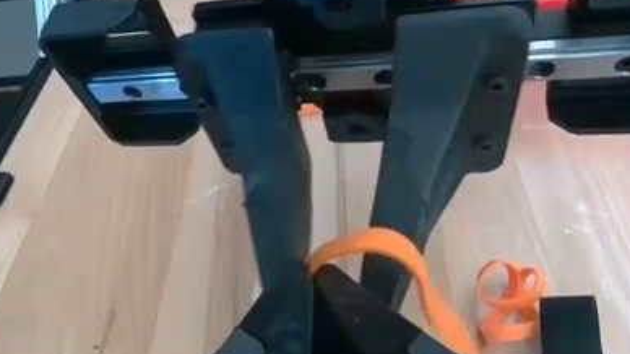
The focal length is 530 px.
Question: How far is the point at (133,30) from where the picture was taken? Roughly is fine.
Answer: 0.14 m

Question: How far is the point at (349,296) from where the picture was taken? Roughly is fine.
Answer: 0.09 m

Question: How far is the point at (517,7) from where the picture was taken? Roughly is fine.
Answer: 0.13 m

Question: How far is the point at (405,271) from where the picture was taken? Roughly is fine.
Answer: 0.11 m

